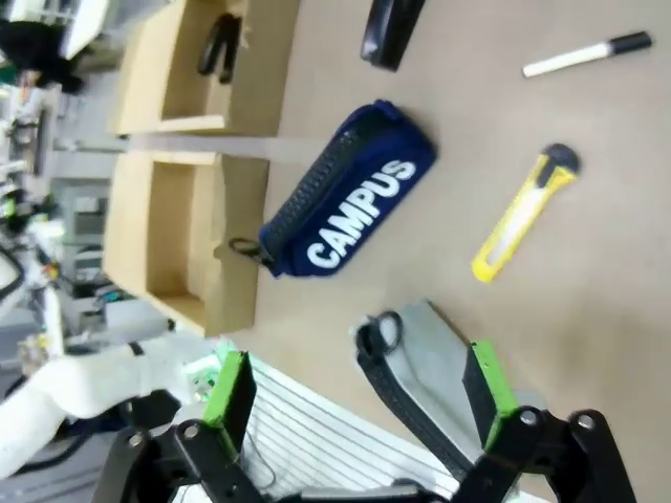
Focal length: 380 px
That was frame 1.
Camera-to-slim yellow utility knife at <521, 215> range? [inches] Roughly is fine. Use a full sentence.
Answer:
Seen from the camera, the slim yellow utility knife at <521, 215> lies at a depth of 12 inches.
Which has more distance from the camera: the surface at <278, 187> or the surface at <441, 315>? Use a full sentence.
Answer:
Checking the surface at <441, 315> against the surface at <278, 187>, the farther from the camera turns out to be the surface at <278, 187>.
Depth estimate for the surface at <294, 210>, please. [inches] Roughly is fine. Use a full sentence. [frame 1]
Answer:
The distance between the lens and the surface at <294, 210> is 14 inches.
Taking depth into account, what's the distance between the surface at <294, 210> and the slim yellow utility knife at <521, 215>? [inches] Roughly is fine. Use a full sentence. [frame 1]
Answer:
The direct distance between the surface at <294, 210> and the slim yellow utility knife at <521, 215> works out to 8 inches.
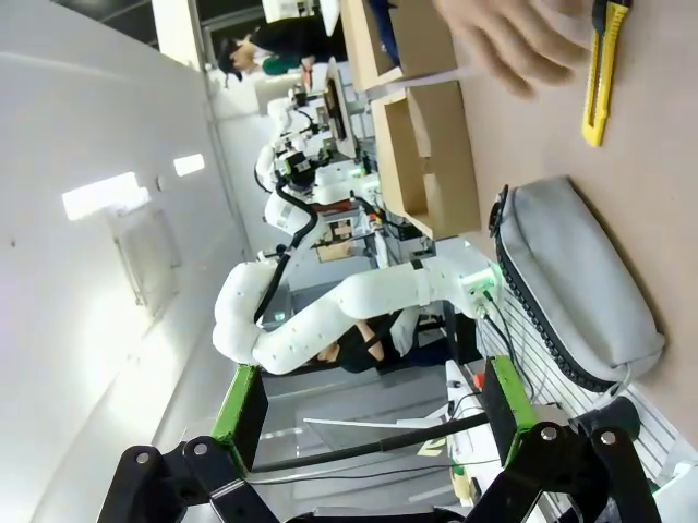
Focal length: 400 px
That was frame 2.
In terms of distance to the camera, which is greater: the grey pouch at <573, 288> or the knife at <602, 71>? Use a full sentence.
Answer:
As for the grey pouch at <573, 288> and the knife at <602, 71>, the farther away is the grey pouch.
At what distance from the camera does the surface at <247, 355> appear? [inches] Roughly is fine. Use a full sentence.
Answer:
Seen from the camera, the surface at <247, 355> lies at a depth of 39 inches.
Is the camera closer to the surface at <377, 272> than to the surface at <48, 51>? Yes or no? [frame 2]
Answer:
Yes.
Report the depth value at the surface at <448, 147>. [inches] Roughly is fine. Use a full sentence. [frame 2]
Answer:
The surface at <448, 147> lies at roughly 22 inches from the camera.
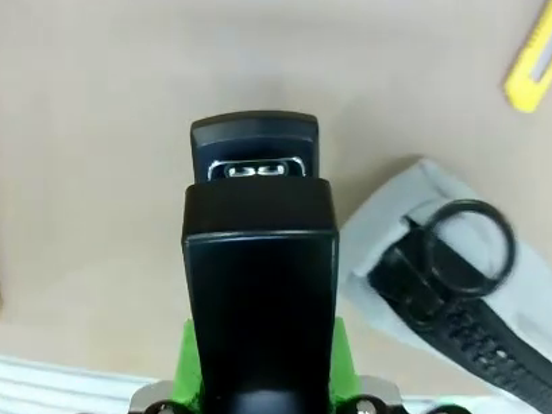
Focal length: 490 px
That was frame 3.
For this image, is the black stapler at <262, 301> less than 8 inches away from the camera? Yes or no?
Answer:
Yes.
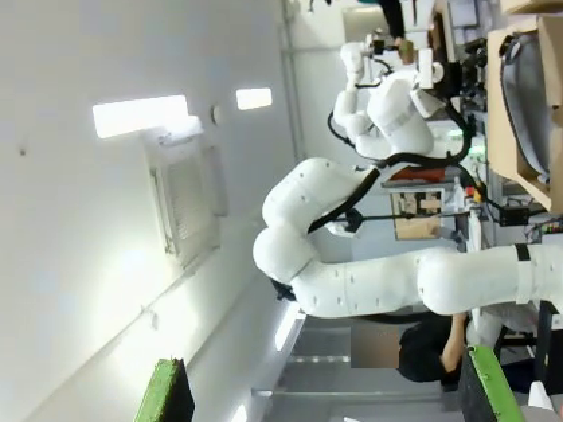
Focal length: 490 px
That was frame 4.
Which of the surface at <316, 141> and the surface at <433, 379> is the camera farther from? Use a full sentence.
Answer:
Between the surface at <316, 141> and the surface at <433, 379>, the one lying at greater depth is the surface at <316, 141>.
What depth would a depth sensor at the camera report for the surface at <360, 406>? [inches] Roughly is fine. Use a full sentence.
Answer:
In this image, the depth of the surface at <360, 406> is roughly 161 inches.
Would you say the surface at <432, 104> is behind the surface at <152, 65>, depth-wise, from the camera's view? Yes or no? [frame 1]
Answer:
No.
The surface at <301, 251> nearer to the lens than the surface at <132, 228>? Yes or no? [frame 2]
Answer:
Yes.
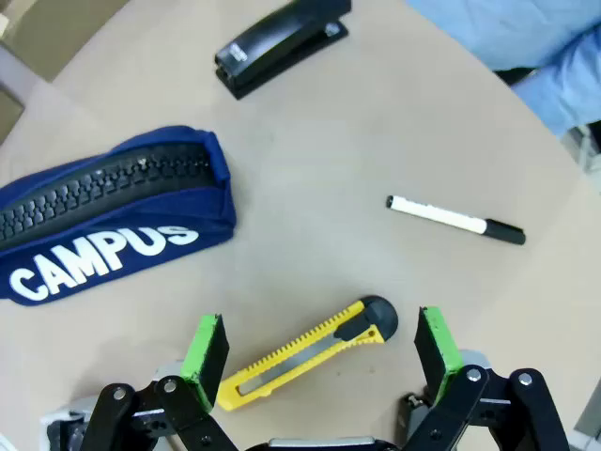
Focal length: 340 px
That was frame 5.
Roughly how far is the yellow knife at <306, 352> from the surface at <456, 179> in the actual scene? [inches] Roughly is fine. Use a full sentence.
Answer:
The 3D distance between the yellow knife at <306, 352> and the surface at <456, 179> comes to 7 inches.
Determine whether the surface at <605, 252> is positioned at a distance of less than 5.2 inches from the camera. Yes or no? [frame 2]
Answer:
No.
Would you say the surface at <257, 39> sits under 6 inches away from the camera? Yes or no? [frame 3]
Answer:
No.
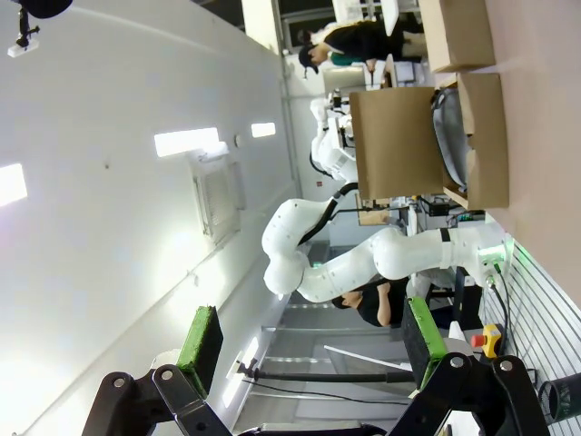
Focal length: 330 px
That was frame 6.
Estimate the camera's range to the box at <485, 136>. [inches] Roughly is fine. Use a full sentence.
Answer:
In camera coordinates, the box at <485, 136> has a depth of 20 inches.
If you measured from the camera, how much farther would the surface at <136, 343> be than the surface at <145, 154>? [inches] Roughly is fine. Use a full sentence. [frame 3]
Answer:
Relative to the camera, the surface at <136, 343> is deeper than the surface at <145, 154> by 2 inches.
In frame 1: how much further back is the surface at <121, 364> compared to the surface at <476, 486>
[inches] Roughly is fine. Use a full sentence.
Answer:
The front-to-back separation from the surface at <476, 486> back to the surface at <121, 364> is 24 inches.
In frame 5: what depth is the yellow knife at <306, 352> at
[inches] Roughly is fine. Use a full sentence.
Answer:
The photo places the yellow knife at <306, 352> at a depth of 9 inches.
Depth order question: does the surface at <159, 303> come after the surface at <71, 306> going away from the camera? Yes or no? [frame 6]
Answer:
Yes.
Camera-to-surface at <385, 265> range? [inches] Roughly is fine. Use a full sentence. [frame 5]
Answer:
The camera depth at the surface at <385, 265> is 10 inches.
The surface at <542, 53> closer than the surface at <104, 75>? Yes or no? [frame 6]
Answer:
Yes.
